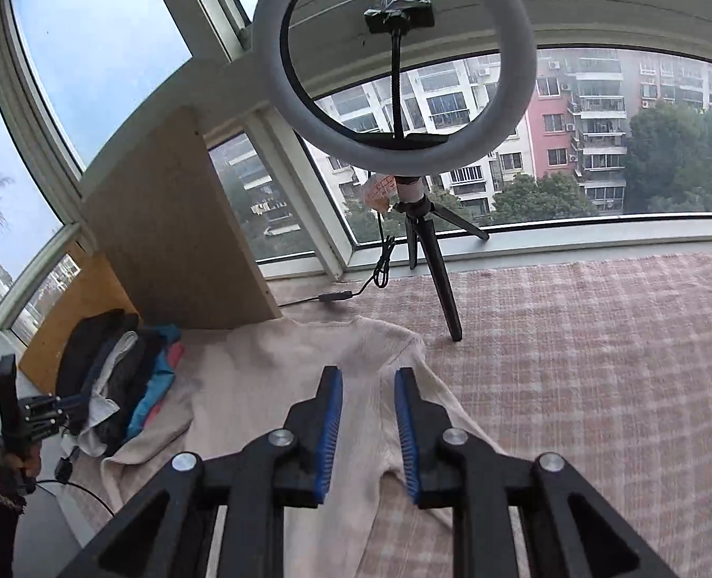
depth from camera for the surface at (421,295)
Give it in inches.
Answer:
Maybe 19.1in.
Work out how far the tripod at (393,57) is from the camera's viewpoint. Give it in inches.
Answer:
Approximately 8.6in.
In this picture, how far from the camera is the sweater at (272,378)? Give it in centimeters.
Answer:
Depth: 48.1cm.
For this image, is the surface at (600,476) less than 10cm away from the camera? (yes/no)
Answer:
no
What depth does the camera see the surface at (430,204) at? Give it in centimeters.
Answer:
Looks like 36.2cm.
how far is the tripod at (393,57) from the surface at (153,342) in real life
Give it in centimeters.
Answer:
Approximately 67.5cm.
